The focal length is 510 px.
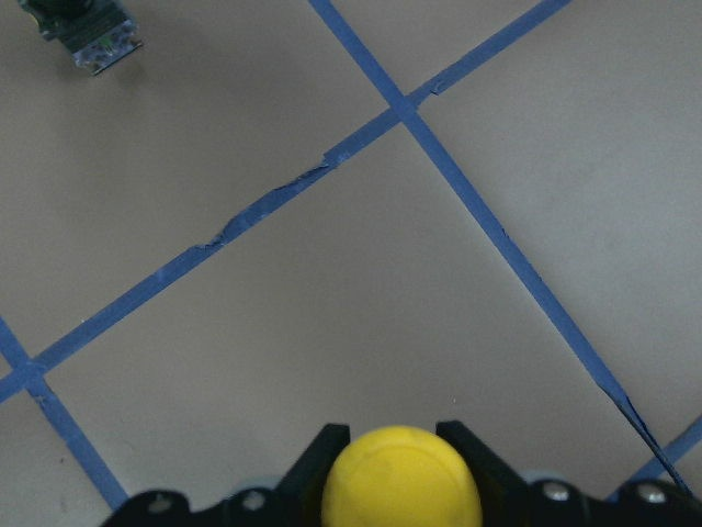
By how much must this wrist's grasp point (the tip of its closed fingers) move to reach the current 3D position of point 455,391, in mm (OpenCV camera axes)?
(43, 10, 111)

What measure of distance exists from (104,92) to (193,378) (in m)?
0.158

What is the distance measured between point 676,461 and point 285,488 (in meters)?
0.257

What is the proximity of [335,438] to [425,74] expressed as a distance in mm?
214

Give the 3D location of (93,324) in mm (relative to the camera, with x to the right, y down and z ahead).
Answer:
(-133, 31, 261)

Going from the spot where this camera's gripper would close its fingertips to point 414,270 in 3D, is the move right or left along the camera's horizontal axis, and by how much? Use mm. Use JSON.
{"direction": "right", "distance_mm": 21}

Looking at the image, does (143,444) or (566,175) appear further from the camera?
(566,175)

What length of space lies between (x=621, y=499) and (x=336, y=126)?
223 mm

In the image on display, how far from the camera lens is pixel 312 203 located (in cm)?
27.4

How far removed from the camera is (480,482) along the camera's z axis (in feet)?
0.399

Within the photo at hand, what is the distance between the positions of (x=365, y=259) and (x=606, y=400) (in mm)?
151

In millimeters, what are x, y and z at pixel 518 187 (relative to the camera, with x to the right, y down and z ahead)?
(91, -42, 283)

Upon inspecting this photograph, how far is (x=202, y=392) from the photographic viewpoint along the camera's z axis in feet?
0.860

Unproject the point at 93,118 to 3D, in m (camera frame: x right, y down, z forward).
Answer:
(-0.137, -0.077, 0.270)

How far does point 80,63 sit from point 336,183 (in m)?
0.142

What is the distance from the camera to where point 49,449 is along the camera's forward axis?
255 mm

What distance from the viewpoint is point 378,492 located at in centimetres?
12.4

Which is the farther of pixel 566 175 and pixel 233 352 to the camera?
pixel 566 175

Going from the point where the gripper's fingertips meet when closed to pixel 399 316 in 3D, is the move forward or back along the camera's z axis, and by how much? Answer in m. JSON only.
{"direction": "forward", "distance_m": 0.112}

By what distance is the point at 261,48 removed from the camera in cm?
27.9

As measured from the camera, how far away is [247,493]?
11.0 centimetres

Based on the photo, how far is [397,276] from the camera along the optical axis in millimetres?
274

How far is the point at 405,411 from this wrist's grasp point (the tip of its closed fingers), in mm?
111

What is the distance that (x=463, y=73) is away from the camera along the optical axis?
286mm
